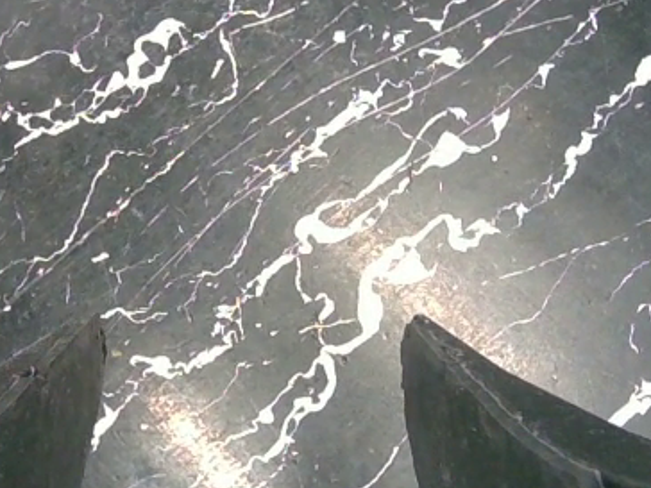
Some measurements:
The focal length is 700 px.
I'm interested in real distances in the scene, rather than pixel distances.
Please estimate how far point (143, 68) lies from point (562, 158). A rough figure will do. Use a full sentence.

A string stretched from point (143, 68) to point (562, 158) would measure 22 centimetres.

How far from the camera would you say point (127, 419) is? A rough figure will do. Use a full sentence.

The depth of point (127, 419) is 34 centimetres.

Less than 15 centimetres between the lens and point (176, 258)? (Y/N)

N

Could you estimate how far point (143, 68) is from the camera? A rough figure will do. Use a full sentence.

The picture puts point (143, 68) at a depth of 36 centimetres.

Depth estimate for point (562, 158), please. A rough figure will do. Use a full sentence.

Point (562, 158) sits 35 centimetres from the camera.

